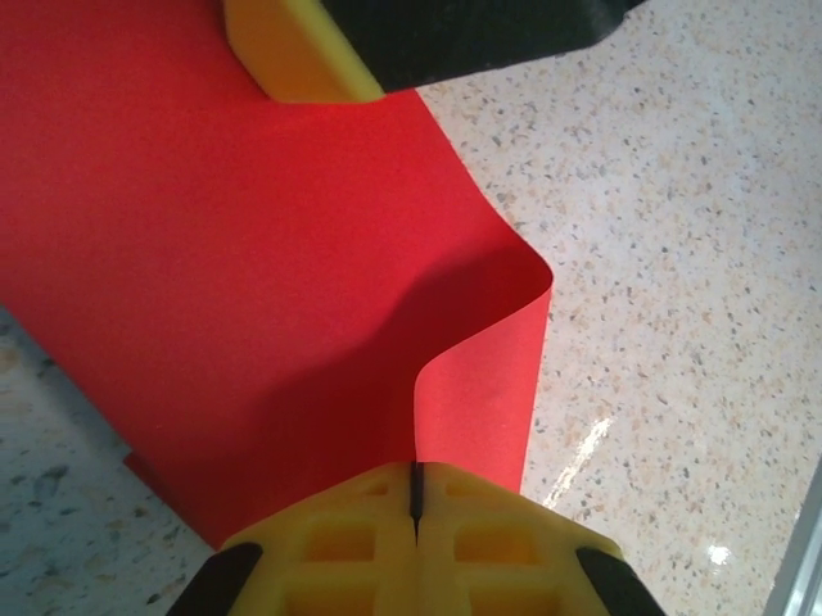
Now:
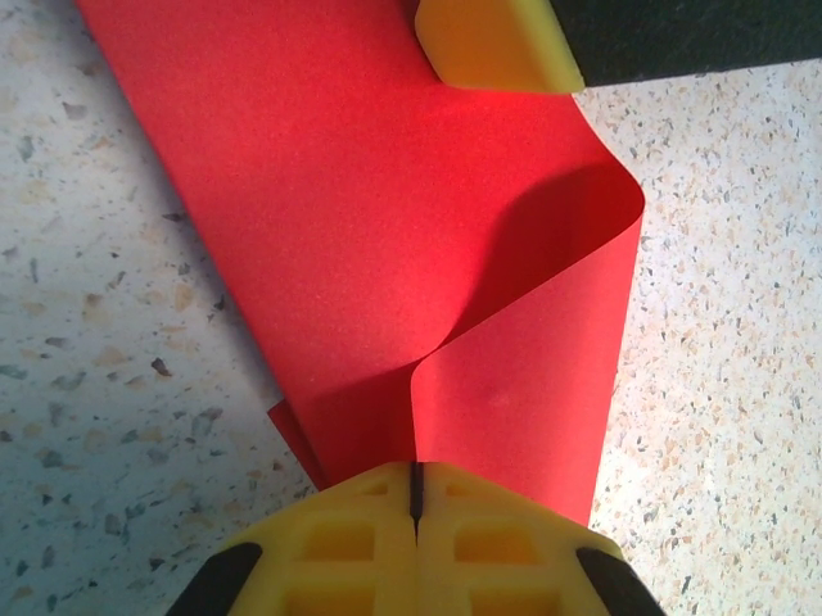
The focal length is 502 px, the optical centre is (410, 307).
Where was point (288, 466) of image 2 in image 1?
[153, 510]
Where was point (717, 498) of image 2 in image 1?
[626, 463]
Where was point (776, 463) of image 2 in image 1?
[683, 420]
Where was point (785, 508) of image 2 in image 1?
[696, 461]
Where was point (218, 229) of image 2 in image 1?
[31, 285]
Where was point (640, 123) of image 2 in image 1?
[499, 111]
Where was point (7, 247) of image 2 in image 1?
out of view
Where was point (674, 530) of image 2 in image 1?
[585, 502]
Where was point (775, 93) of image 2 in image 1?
[640, 63]
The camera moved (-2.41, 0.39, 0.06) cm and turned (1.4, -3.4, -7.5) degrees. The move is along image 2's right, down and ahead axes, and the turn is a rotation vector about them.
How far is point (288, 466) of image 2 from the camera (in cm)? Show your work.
In image 1: (153, 510)
Lens distortion: small
With the camera's turn undone = (153, 510) rotated by (-1.4, 3.4, 7.5) degrees = (163, 485)
Parallax in x = 163 - 288 = -125 px
Pixels from centre = 163 - 410 = -247 px
Depth = (focal length * move right - pixels from centre * move ahead) / parallax = (502 * (-2.41) - (-247) * 0.06) / (-125) = (-1209.82 - (-14.82)) / (-125) = -1195 / (-125) = 9.6 cm
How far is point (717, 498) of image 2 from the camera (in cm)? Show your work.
In image 1: (626, 463)
Lens distortion: small
With the camera's turn undone = (626, 463) rotated by (-1.4, 3.4, 7.5) degrees = (640, 511)
Parallax in x = 640 - 717 = -77 px
Pixels from centre = 640 - 410 = 230 px
Depth = (focal length * move right - pixels from centre * move ahead) / parallax = (502 * (-2.41) - 230 * 0.06) / (-77) = (-1209.82 - 13.8) / (-77) = -1223.62 / (-77) = 15.9 cm
